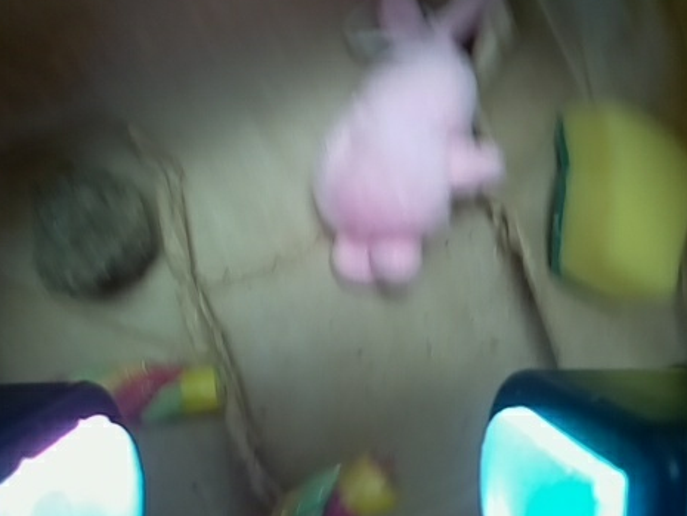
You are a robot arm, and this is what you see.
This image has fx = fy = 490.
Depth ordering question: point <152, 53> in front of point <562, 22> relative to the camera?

yes

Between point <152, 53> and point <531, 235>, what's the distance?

About 143 millimetres, straight-line.

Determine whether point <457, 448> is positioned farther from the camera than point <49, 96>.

yes

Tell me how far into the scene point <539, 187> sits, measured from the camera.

Estimated at 184 millimetres.

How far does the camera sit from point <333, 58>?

Roughly 174 millimetres from the viewpoint.

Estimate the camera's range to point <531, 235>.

The camera is 178 millimetres from point <531, 235>.

